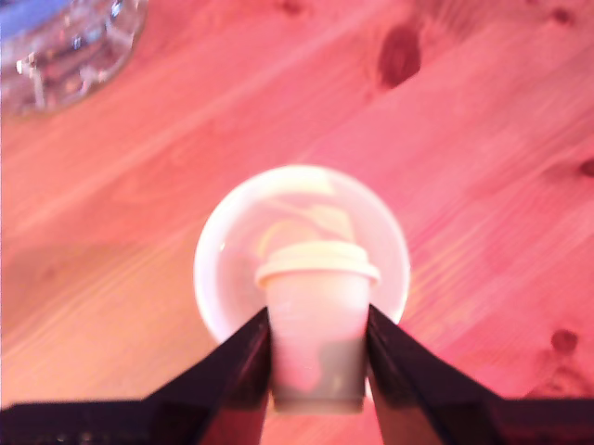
Order the cup near x=318, y=324 and the spot at x=72, y=316 by distance to the camera: which is closest?

the cup near x=318, y=324

What's the depth to the spot at x=552, y=87? [centimetres]

24.2 cm

Now find how far the cup near x=318, y=324 is from the spot at x=72, y=316. [centimetres]

16.2 cm

